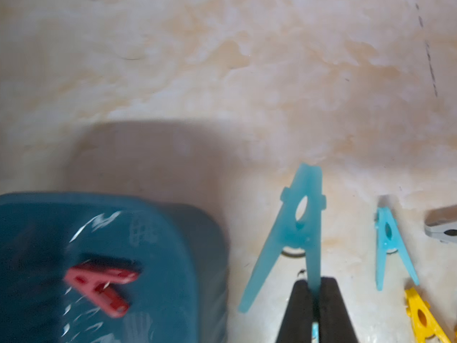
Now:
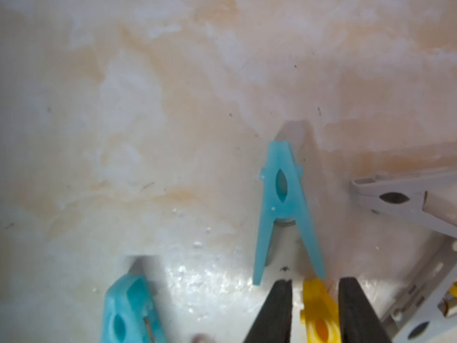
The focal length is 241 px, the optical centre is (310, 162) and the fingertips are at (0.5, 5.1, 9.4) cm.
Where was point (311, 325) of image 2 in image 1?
[415, 316]
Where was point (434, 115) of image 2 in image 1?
out of view
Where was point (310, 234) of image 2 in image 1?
[407, 259]
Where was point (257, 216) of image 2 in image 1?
[373, 250]
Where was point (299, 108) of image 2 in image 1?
[389, 187]
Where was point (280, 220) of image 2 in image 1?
[388, 251]
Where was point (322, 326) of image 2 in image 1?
[422, 316]
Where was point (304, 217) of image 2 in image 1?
[402, 248]
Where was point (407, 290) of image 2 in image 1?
out of view
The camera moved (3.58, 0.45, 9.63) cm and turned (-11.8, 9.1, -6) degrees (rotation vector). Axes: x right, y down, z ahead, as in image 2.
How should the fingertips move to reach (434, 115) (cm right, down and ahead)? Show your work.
In image 1: out of view, so can't triangulate
Estimated depth ≈ 10.5 cm
Right of the camera = (x - centre x) × depth / focal length = (434 - 310) × 10.5 / 241 = 5.4 cm
Down from the camera = (y - centre y) × depth / focal length = (115 - 162) × 10.5 / 241 = -2.0 cm
Offset = (right, down, depth) - fingertips = (5.4, -2.0, 10.5) - (0.5, 5.1, 9.4) = (4.9, -7.1, 1.1) cm
Between the fingers? no
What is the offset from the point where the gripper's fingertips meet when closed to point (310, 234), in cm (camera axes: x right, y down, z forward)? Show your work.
In image 1: (407, 259)
Lens distortion: small
Corrected for the turn = (407, 259) rotated by (11.8, -9.1, 6) degrees = (354, 209)
Disparity in x = 354 - 310 = 44 px
Pixels from centre = 354 - 310 = 44 px
Depth = (focal length × move right - pixels from centre × move ahead) / disparity = (241 × 3.58 - 44 × 9.63) / 44 = (862.78 - 423.72) / 44 = 439.06 / 44 = 10.0 cm
Right of the camera ≈ 0.0 cm
Down from the camera ≈ 2.8 cm
Offset = (right, down, depth) - fingertips = (0.0, 2.8, 10.0) - (0.5, 5.1, 9.4) = (-0.5, -2.3, 0.6) cm
Between the fingers? no
